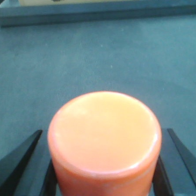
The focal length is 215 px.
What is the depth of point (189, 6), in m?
0.839
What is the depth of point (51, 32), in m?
0.837
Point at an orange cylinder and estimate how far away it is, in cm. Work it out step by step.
Position in the image: (105, 131)
Opposite edges: (48, 143), (161, 143)
Size in pixels = 161 − 48 = 113 px
Physical size ≈ 4.6 cm
Depth = focal length × physical size / size in pixels = 215 × 4.6 / 113 = 8.8 cm
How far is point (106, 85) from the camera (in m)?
0.617
